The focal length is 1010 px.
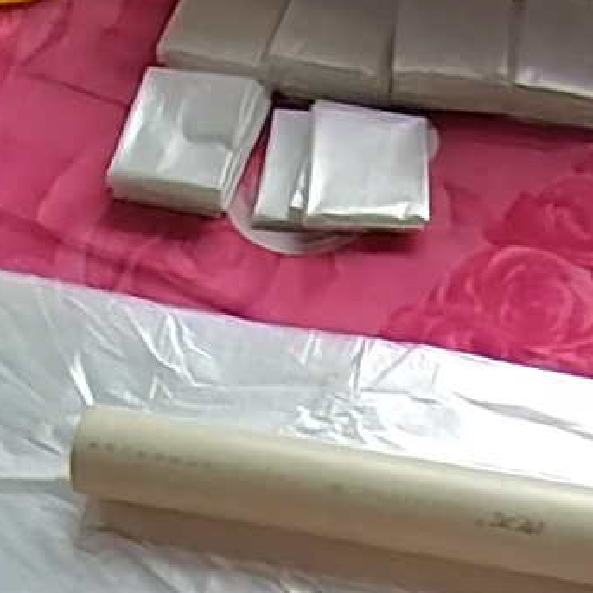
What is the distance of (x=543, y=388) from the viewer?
0.46 m

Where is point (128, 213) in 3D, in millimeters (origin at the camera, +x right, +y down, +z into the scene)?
(-90, -44, 547)

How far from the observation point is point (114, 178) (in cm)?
54.3

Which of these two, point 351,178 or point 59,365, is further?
point 351,178

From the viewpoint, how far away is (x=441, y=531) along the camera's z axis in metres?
0.39

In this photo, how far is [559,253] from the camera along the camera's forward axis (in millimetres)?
517

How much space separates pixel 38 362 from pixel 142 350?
0.166 feet

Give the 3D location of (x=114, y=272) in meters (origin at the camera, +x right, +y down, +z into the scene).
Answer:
(-0.094, -0.012, 0.529)

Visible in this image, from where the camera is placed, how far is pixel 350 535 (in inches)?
15.77

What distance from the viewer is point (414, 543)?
397mm

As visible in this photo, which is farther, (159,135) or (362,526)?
(159,135)

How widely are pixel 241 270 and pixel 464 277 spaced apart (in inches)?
4.47

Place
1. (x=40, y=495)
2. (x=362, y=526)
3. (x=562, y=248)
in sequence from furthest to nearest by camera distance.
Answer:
(x=562, y=248), (x=40, y=495), (x=362, y=526)

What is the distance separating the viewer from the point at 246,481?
40.6 cm

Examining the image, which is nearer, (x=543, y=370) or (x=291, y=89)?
(x=543, y=370)

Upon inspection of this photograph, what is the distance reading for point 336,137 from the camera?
0.55 m

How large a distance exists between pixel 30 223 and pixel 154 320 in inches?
3.87

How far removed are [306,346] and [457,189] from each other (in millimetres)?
128

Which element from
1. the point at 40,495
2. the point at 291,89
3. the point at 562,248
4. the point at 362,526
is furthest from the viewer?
the point at 291,89

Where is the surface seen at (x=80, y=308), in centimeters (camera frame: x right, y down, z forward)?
(-10.8, 0.6, 50.6)

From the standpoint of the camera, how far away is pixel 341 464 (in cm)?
40.1

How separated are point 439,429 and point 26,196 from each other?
0.859 ft

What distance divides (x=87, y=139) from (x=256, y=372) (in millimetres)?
189
